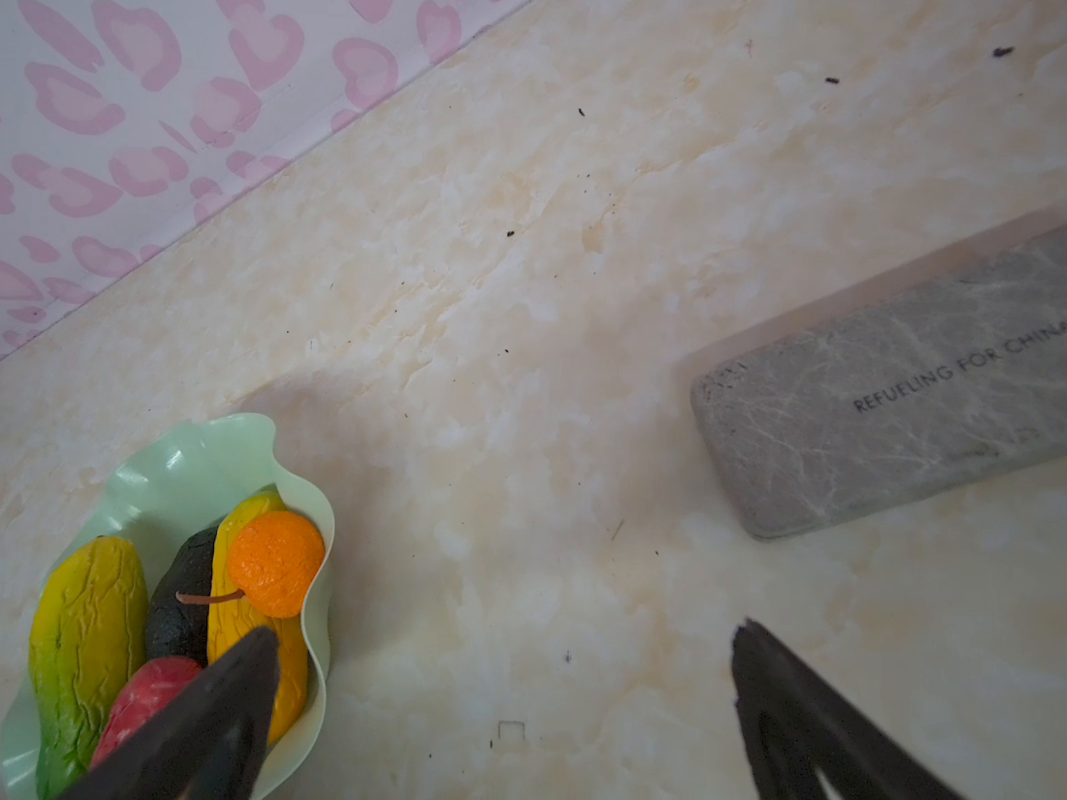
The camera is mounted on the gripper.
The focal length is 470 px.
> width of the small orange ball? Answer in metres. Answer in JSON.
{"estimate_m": 0.046}
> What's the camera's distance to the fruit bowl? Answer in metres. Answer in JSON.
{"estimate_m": 0.299}
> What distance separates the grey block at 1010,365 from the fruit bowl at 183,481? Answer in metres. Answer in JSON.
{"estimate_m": 0.407}
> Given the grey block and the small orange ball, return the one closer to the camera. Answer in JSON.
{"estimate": "grey block"}
